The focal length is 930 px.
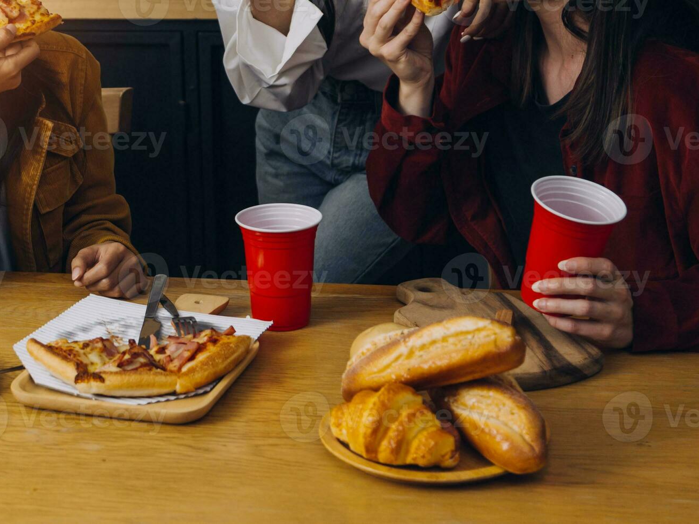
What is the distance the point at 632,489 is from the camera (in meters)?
0.90

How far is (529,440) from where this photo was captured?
88 centimetres

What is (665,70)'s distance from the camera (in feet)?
4.94

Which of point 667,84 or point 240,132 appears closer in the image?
point 667,84

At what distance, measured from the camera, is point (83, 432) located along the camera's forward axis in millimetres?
956

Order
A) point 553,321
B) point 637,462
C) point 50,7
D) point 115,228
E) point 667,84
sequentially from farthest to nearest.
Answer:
point 50,7 → point 115,228 → point 667,84 → point 553,321 → point 637,462

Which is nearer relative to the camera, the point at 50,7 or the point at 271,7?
the point at 271,7

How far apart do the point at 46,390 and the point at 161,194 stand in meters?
2.22

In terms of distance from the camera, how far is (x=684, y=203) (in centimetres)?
143

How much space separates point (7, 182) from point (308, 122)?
31.3 inches

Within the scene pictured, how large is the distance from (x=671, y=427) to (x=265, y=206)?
0.57 metres

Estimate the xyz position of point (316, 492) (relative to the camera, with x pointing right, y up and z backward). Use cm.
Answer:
(-3, -21, -86)

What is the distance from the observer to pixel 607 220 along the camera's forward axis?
45.0 inches

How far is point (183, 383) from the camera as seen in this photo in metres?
1.00

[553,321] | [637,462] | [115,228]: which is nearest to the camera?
[637,462]

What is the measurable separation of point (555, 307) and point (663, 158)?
1.39 ft

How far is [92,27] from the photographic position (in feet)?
9.75

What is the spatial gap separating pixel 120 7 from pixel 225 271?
984mm

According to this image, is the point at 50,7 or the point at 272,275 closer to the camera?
the point at 272,275

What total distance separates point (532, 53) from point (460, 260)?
1.38 m

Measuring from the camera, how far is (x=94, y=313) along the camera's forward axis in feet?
4.13

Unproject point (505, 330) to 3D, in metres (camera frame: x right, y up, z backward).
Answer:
(0.15, -0.07, -0.91)

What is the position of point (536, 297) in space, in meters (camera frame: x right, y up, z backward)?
(0.23, -0.04, -1.21)
